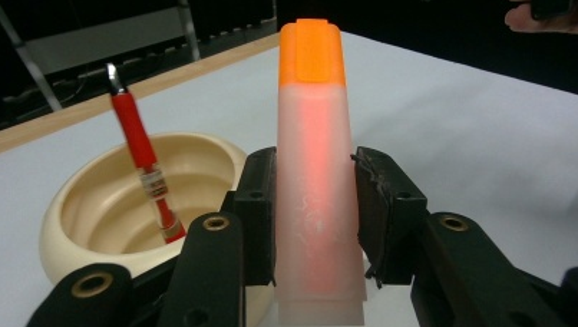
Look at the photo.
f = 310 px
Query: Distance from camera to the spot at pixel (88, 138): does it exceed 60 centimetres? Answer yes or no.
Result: No
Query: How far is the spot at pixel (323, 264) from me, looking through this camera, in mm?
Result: About 81 millimetres.
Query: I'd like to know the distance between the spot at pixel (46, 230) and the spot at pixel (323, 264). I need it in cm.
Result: Roughly 12.1 centimetres in a straight line.
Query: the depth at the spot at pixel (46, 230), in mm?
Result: That's 129 millimetres.
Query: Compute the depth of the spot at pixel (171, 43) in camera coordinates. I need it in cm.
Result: Around 208.1 centimetres.
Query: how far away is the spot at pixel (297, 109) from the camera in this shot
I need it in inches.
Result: The camera is 3.8 inches from the spot at pixel (297, 109).
